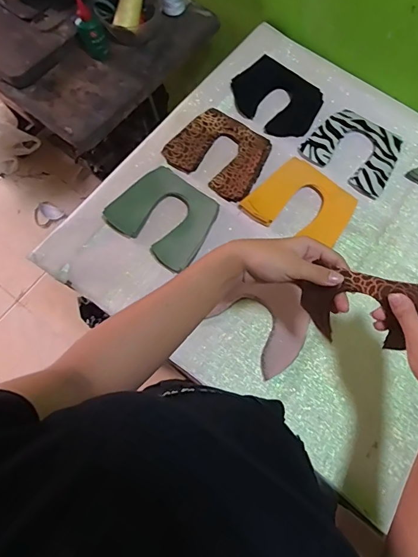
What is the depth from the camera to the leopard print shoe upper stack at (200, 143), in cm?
68.6
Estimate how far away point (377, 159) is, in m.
0.694
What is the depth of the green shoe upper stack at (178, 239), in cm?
63.8
